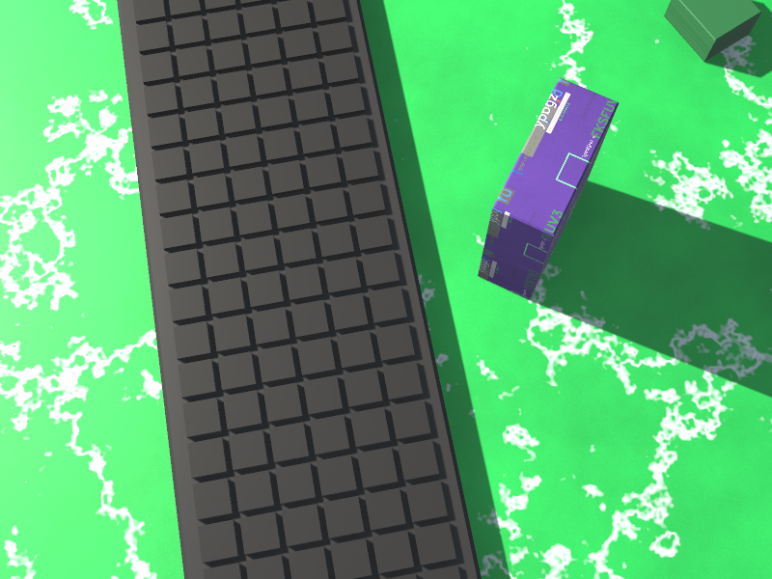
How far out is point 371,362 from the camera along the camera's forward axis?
0.473 metres

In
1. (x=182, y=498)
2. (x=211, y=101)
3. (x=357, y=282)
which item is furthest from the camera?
(x=211, y=101)

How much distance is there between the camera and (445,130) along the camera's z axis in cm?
53.2

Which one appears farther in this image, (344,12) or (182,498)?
(344,12)

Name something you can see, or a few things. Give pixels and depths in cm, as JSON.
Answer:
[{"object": "box", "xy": [544, 187], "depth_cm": 42.6}]

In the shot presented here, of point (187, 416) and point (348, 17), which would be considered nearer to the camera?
point (187, 416)

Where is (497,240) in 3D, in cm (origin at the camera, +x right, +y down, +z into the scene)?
(5.0, -2.2, 45.2)

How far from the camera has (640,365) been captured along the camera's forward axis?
1.603 ft

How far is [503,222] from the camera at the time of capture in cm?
43.2

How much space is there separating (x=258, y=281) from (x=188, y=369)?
54mm

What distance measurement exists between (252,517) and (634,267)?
224 mm

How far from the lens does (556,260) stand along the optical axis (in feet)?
1.663

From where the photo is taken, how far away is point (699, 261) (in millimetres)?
506

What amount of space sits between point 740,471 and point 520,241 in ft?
0.506

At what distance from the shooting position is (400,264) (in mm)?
492

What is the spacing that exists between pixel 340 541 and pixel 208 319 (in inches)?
4.84

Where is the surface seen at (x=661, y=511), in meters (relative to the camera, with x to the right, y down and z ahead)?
(0.128, 0.103, 0.466)

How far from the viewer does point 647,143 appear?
20.78 inches
